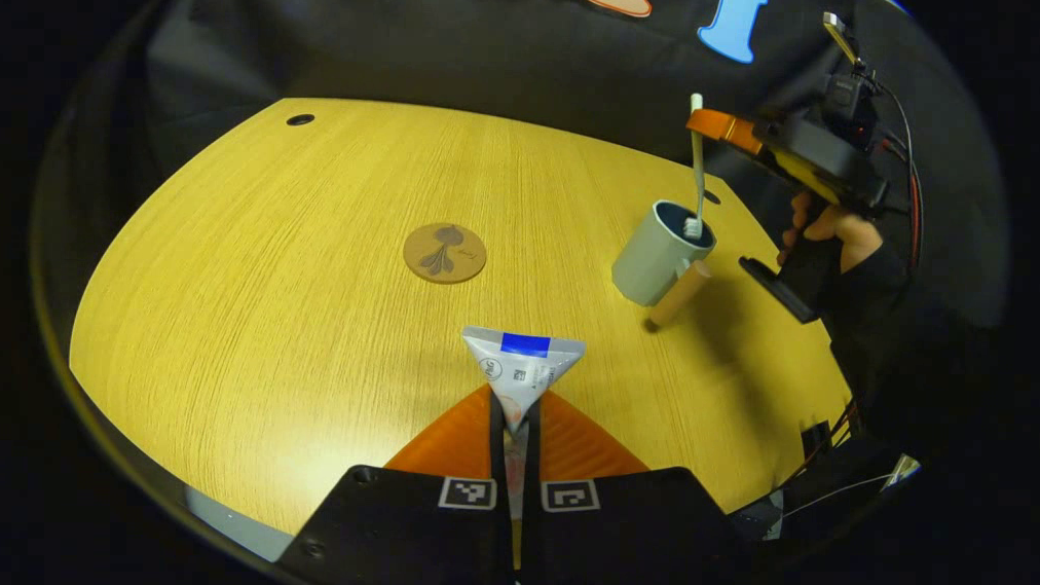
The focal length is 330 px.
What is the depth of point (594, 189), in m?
0.470
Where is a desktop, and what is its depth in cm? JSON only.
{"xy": [273, 292], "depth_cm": 22.4}
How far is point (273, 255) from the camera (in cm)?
25.0
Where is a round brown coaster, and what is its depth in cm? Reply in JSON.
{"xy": [444, 252], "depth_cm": 30.2}
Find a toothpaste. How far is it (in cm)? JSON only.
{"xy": [521, 366], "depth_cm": 12.8}
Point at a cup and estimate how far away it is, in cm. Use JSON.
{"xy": [660, 253], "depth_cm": 27.4}
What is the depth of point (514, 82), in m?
0.554
